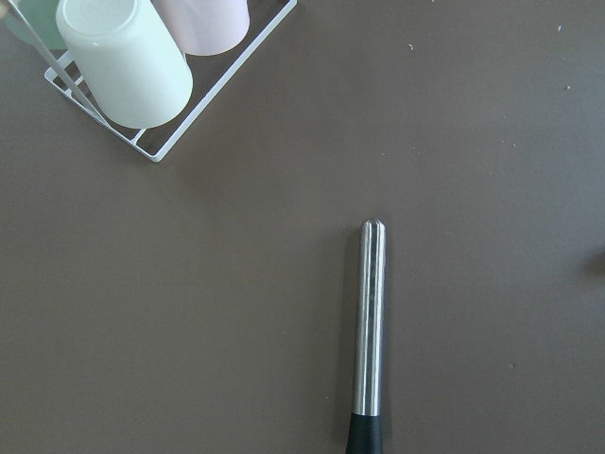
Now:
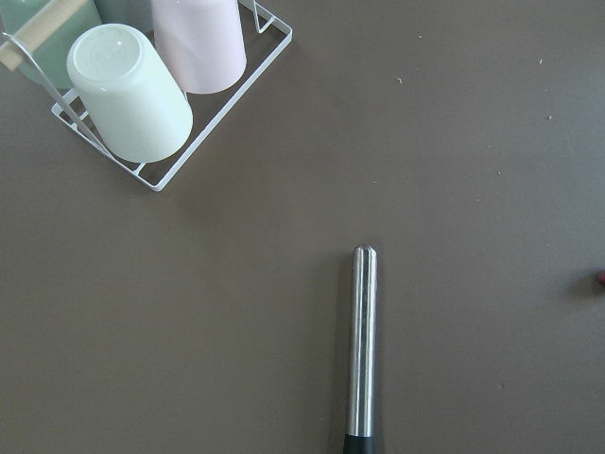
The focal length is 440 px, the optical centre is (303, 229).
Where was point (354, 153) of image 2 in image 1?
[362, 123]
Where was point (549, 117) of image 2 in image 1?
[567, 87]
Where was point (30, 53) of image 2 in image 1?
[17, 4]
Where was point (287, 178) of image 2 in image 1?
[292, 149]
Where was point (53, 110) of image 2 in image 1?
[46, 75]
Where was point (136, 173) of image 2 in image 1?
[134, 142]
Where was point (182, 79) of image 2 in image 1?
[182, 40]
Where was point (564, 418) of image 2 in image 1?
[577, 399]
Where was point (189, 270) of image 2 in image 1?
[190, 243]
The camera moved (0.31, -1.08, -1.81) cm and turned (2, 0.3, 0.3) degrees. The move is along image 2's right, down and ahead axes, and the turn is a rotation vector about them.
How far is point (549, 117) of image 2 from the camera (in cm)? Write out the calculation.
Match in image 1: (567, 87)
Lens distortion: small
Without the rotation = (567, 87) rotated by (-2, -0.3, -0.3) degrees = (560, 103)
Shift in y = 103 − 117 = -14 px
Pixels from centre = 103 − 229 = -126 px
Depth = (focal length × move down − pixels from centre × move ahead) / shift = (440 × (-1.08) − (-126) × (-1.81)) / (-14) = (-475.2 − 228.06) / (-14) = -703.26 / (-14) = 50.2 cm
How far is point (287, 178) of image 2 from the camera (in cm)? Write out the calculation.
Match in image 1: (292, 149)
Lens distortion: small
Without the rotation = (292, 149) rotated by (-2, -0.3, -0.3) degrees = (289, 165)
Shift in y = 165 − 178 = -13 px
Pixels from centre = 165 − 229 = -64 px
Depth = (focal length × move down − pixels from centre × move ahead) / shift = (440 × (-1.08) − (-64) × (-1.81)) / (-13) = (-475.2 − 115.84) / (-13) = -591.04 / (-13) = 45.5 cm
